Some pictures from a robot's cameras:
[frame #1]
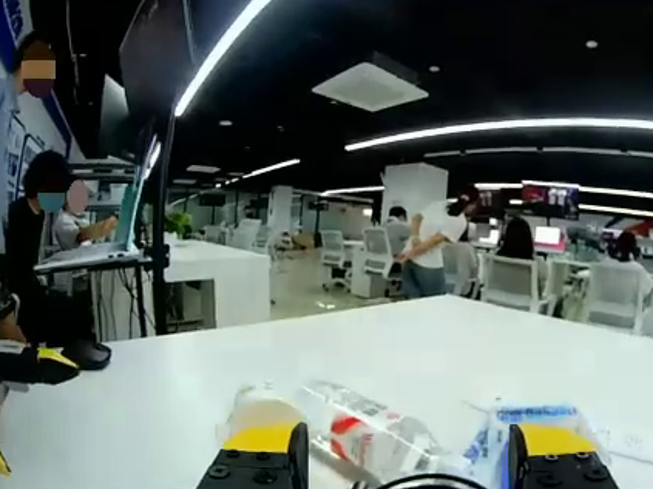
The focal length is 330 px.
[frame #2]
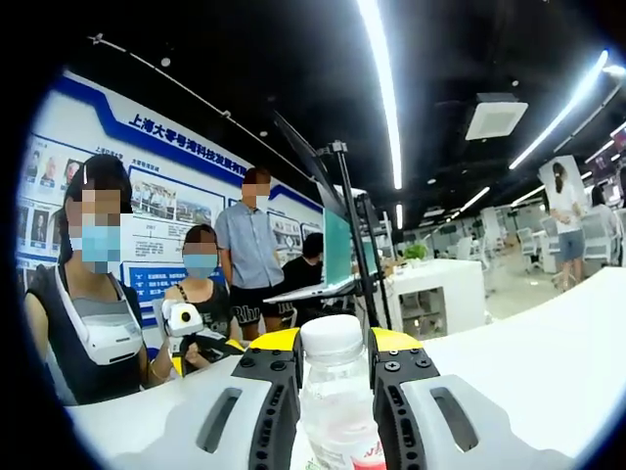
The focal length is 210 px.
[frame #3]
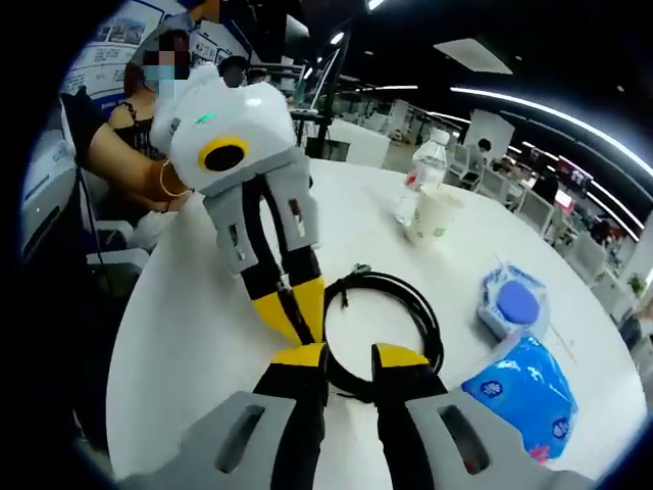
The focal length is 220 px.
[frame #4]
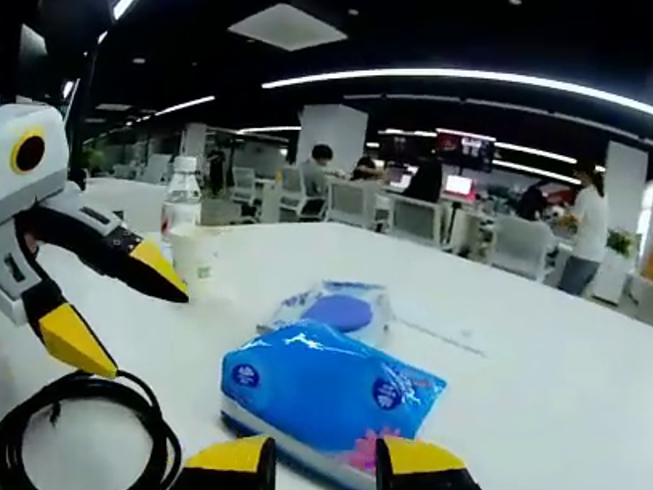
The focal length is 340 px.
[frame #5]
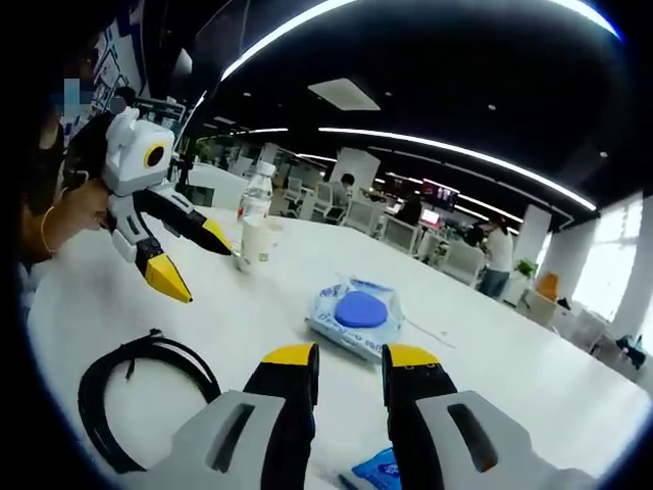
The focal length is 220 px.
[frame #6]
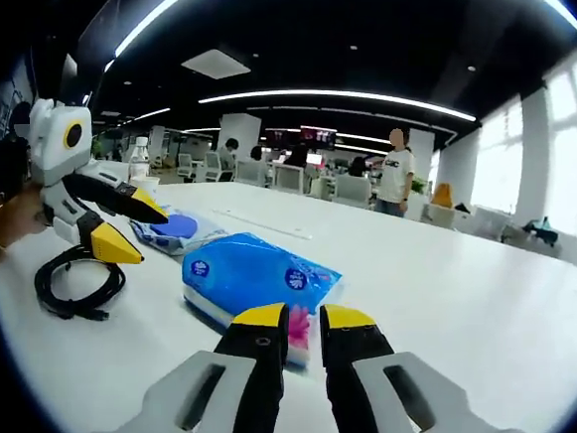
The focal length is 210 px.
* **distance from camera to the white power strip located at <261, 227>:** 47 cm
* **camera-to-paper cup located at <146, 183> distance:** 37 cm
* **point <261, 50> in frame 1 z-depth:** 303 cm
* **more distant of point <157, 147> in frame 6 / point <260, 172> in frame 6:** point <157, 147> in frame 6
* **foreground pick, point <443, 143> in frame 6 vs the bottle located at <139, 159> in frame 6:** the bottle located at <139, 159> in frame 6
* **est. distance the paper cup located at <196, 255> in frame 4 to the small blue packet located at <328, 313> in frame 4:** 18 cm
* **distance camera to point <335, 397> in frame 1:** 27 cm
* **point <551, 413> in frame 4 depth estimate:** 25 cm
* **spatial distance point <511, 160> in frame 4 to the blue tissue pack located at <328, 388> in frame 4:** 550 cm
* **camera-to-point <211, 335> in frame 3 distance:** 15 cm
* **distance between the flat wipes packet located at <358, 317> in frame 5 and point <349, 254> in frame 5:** 38 cm
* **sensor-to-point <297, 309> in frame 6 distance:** 15 cm
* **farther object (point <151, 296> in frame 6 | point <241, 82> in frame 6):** point <241, 82> in frame 6
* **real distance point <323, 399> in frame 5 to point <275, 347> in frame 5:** 8 cm
